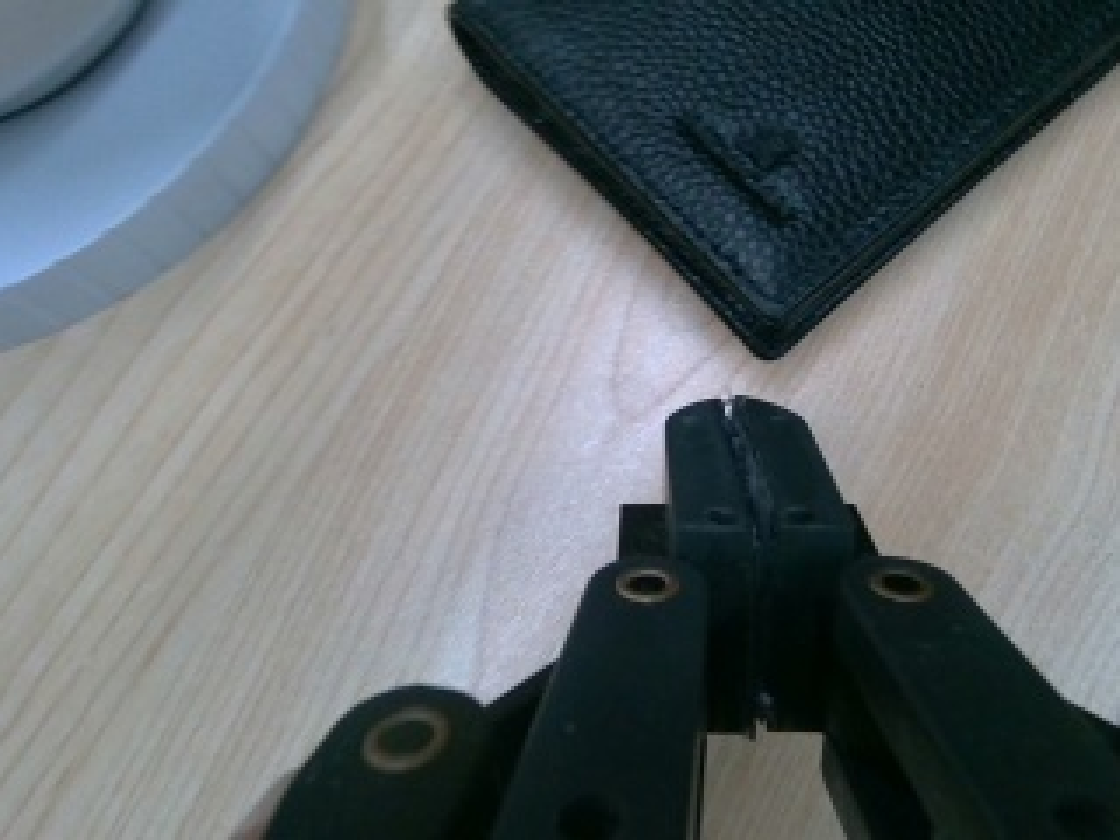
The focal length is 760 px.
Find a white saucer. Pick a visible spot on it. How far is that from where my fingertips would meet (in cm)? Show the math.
Where the fingertips would meet: at (716, 470), depth ≈ 11.4 cm
White saucer: at (75, 194), depth ≈ 14.2 cm
Ahead = object depth - fingertip depth = 14.2 - 11.4 = 2.8 cm
Right of the fingertips ≈ -11.8 cm
Down from the fingertips ≈ -5.0 cm
Distance = √(ahead² + right² + down²) = √(2.8² + (-11.8)² + (-5.0)²) = 13.1 cm
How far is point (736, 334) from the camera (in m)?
0.14
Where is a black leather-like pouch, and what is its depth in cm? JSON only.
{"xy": [782, 127], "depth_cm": 13.4}
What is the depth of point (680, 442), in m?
0.10
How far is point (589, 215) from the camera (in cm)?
14.9
